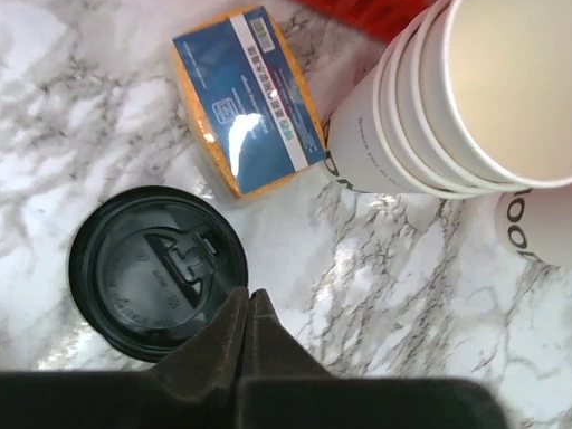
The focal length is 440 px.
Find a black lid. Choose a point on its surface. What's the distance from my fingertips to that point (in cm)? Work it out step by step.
Where the fingertips would meet: at (250, 298), depth ≈ 14.9 cm
Black lid: at (158, 259), depth ≈ 24.4 cm
Forward = object depth − fingertip depth = 24.4 − 14.9 = 9.5 cm
Right of the fingertips ≈ -5.5 cm
Down from the fingertips ≈ -1.0 cm
Distance = √(forward² + right² + down²) = √(9.5² + (-5.5)² + (-1.0)²) = 11.0 cm
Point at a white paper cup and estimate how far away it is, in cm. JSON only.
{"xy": [523, 64], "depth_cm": 19.9}
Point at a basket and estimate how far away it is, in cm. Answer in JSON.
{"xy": [379, 2], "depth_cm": 26.7}
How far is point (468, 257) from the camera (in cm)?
34.7
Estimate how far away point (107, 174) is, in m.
0.276
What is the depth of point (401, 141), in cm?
18.9
